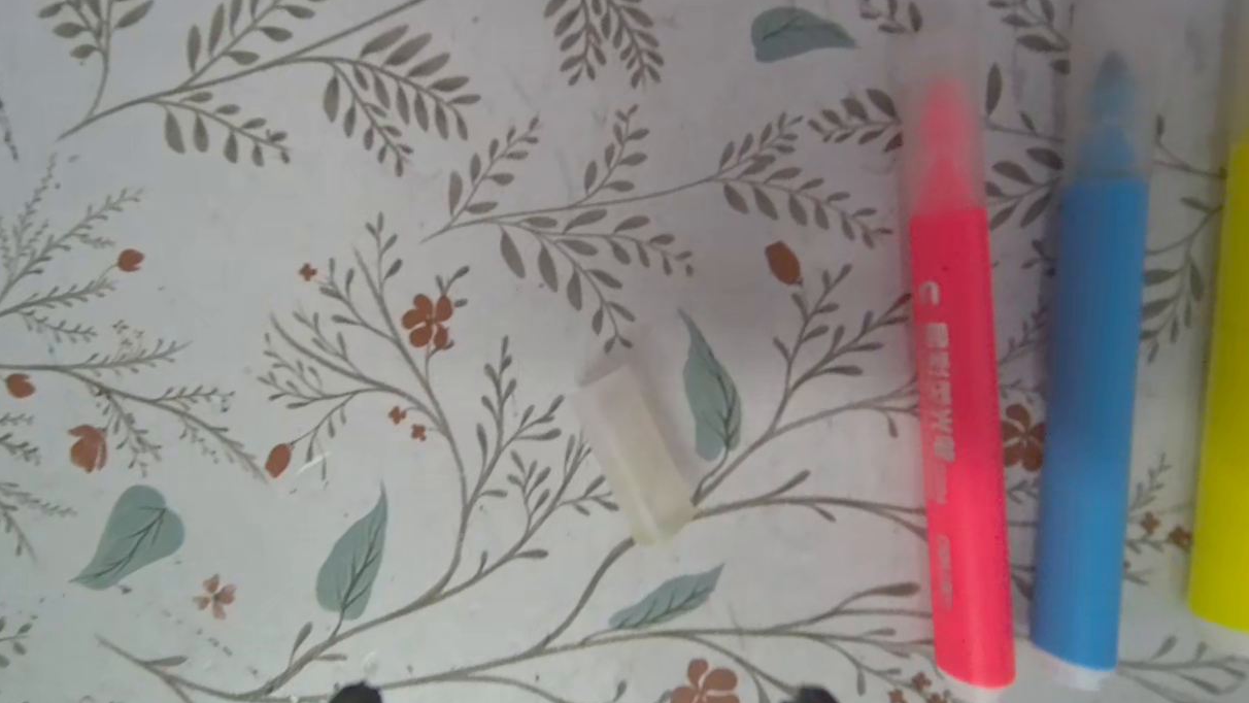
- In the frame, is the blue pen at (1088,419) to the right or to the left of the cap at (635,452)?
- Right
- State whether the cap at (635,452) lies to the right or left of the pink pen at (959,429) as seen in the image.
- Left
